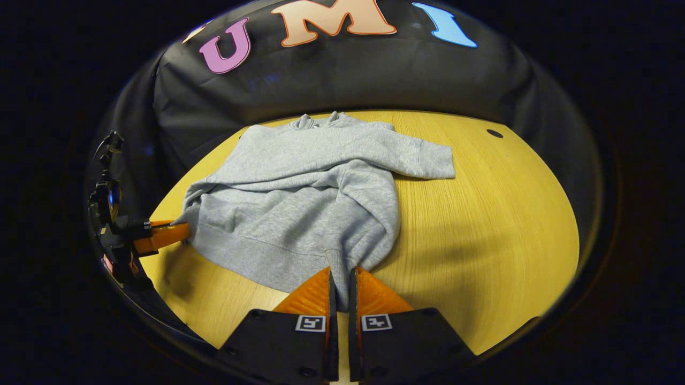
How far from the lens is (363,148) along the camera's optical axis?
0.237m

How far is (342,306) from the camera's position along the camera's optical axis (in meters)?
0.093

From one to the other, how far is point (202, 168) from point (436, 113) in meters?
0.793

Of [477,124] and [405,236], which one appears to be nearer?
[405,236]

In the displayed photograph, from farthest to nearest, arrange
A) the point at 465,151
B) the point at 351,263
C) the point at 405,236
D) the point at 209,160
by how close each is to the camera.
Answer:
1. the point at 209,160
2. the point at 465,151
3. the point at 405,236
4. the point at 351,263

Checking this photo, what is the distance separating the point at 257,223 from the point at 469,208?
0.272 meters

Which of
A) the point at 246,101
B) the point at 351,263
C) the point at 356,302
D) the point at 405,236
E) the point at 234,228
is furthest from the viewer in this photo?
the point at 246,101

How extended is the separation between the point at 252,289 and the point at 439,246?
0.207m

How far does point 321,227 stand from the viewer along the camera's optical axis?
0.188m

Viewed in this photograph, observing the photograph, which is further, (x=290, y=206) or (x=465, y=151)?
(x=465, y=151)

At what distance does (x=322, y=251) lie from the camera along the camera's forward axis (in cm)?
16.4

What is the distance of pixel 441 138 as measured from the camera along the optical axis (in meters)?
0.317

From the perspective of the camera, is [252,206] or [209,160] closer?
[252,206]

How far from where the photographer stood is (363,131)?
12.50 inches

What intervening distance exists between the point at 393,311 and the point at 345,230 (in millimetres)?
97

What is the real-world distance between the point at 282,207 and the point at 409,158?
0.672 ft

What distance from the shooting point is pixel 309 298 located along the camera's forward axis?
0.284ft

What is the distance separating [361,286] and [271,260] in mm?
106

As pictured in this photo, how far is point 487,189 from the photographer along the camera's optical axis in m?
0.193

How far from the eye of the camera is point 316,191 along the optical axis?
22.3 centimetres

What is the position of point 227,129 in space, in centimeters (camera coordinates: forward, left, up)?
(60.6, 53.6, 35.6)

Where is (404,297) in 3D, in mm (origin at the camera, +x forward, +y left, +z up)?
(123, -55, -102)

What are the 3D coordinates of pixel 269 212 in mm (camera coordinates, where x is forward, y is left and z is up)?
(206, 94, -22)
